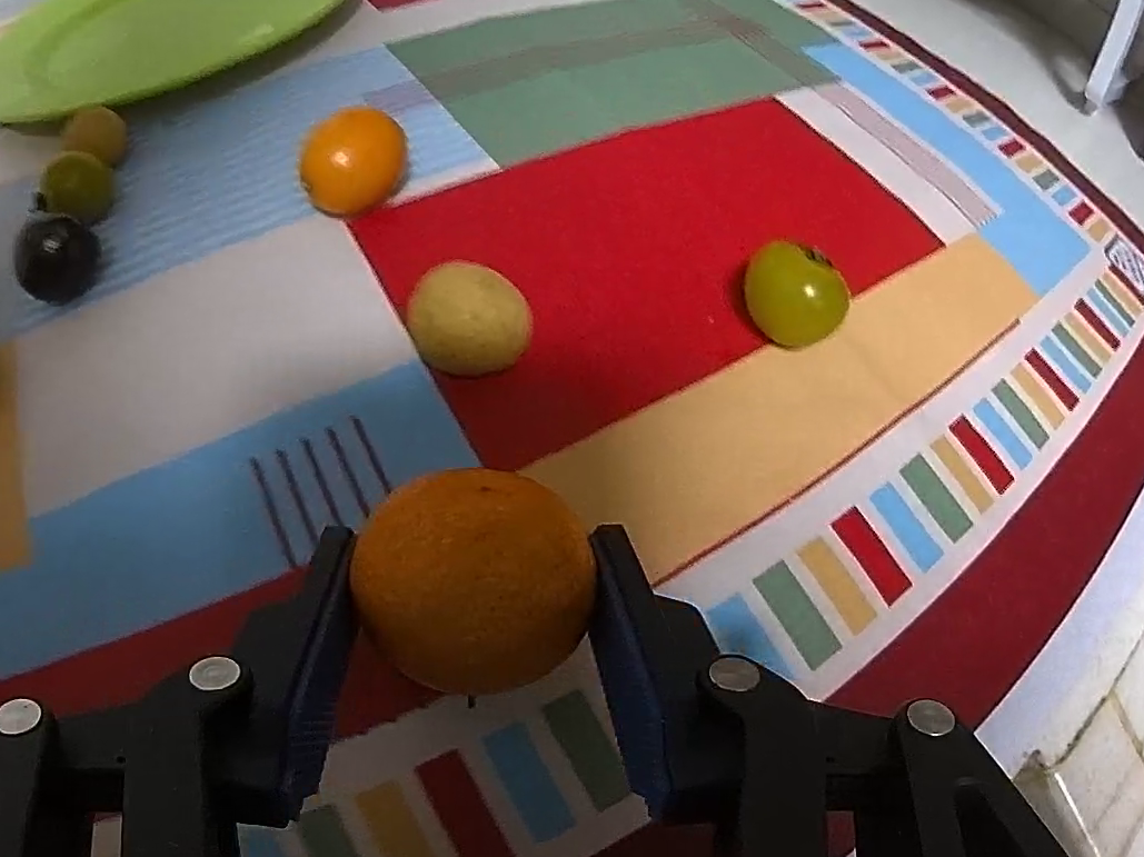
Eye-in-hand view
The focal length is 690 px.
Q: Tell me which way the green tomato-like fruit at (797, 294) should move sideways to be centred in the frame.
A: left
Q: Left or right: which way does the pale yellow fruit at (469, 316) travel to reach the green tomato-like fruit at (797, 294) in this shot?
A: right
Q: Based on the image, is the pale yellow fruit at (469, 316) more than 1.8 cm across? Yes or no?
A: Yes.
